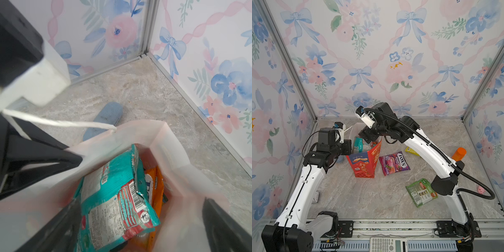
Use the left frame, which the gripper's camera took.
Q1. Current distance from fingertips to the teal packet at (113, 196)? In millimeters, please. No need to be exact. Number only.
A1. 134

Q2. What's the distance between the gripper's fingertips and the orange packet at (155, 185)? In millimeters, please. No need to be exact. Number only.
A2. 201

